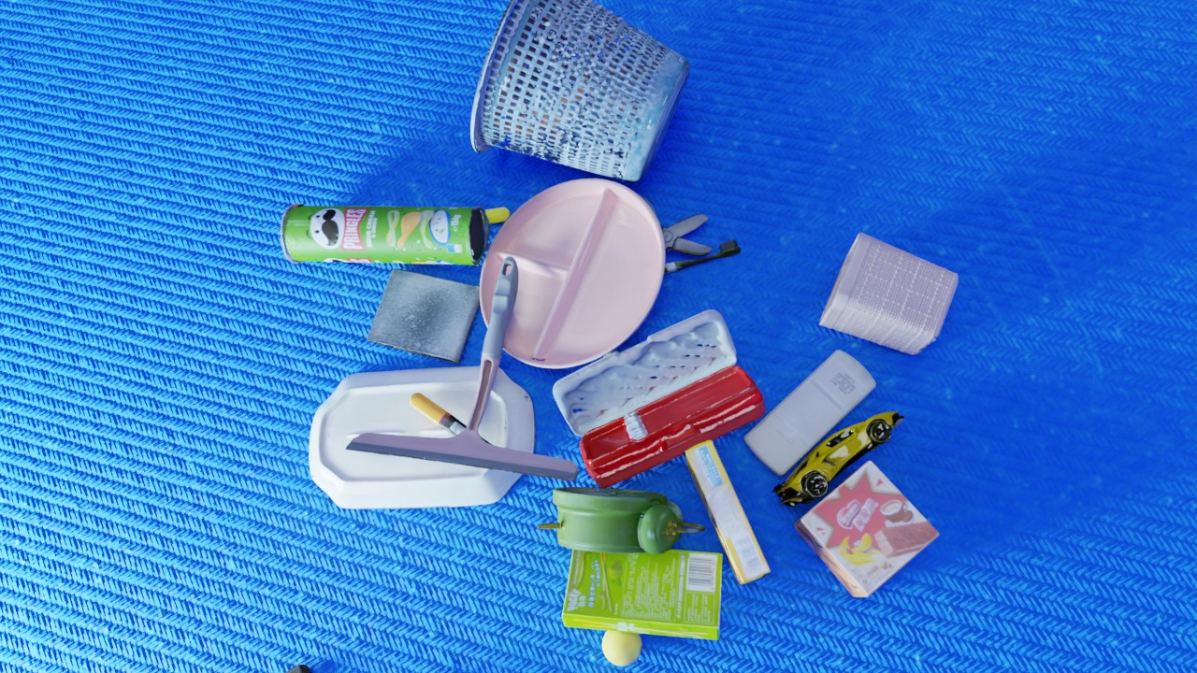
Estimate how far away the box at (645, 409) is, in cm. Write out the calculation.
Opposite edges: (571, 430), (736, 354)
Actual size ≈ 19.3 cm
Apparent size = √((736 - 571)² + (430 - 354)²) = 182 px
Focal length ≈ 860 px
Depth = focal length × actual size / apparent size = 860 × 19.3 / 182 = 91.2 cm
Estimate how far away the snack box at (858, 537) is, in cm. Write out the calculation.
Opposite edges: (825, 564), (904, 495)
Actual size ≈ 10.4 cm
Apparent size = √((904 - 825)² + (564 - 495)²) = 105 px
Depth = focal length × actual size / apparent size = 860 × 10.4 / 105 = 85.2 cm
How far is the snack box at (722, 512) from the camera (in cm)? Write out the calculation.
Opposite edges: (696, 445), (756, 580)
Actual size ≈ 15.0 cm
Apparent size = √((756 - 696)² + (580 - 445)²) = 148 px
Depth = focal length × actual size / apparent size = 860 × 15.0 / 148 = 87.2 cm
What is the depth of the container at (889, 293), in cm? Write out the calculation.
Opposite edges: (837, 277), (944, 321)
Actual size ≈ 12.4 cm
Apparent size = √((944 - 837)² + (321 - 277)²) = 116 px
Depth = focal length × actual size / apparent size = 860 × 12.4 / 116 = 91.9 cm
